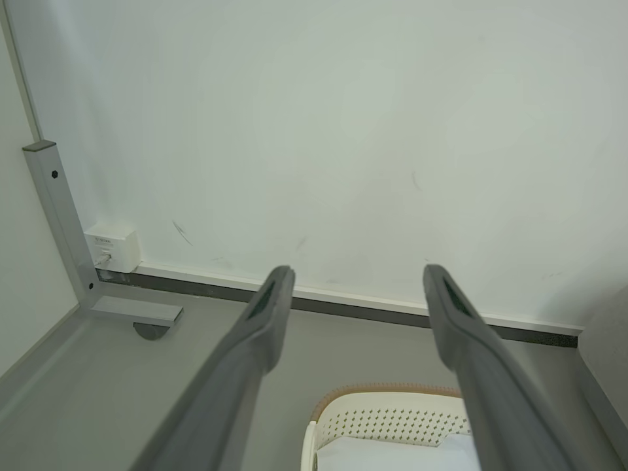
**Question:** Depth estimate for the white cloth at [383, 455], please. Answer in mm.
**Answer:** 449

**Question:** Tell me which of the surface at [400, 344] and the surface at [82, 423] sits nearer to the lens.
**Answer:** surface at [82, 423]

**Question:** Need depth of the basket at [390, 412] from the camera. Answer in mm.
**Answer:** 460

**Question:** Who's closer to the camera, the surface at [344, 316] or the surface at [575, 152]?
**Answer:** surface at [575, 152]

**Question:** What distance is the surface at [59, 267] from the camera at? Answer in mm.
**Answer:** 587

